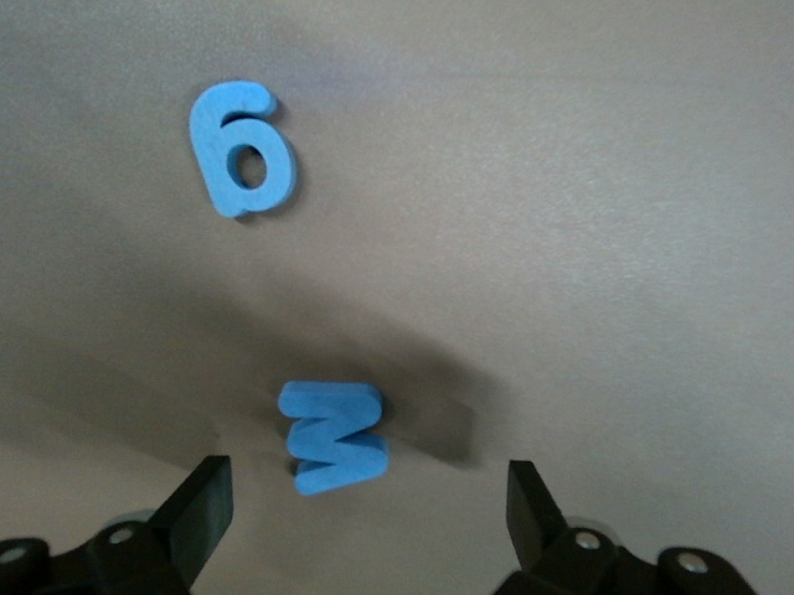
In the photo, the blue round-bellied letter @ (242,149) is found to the left of the gripper.
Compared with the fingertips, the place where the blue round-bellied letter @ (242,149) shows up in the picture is higher.
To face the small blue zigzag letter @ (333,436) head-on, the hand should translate 1.1 centimeters left and 2.1 centimeters up.
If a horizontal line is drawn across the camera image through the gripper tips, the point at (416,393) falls above it.
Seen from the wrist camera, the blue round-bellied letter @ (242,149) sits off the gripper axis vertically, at 10.6 centimeters up.
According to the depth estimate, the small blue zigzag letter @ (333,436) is 15.1 centimeters from the camera.
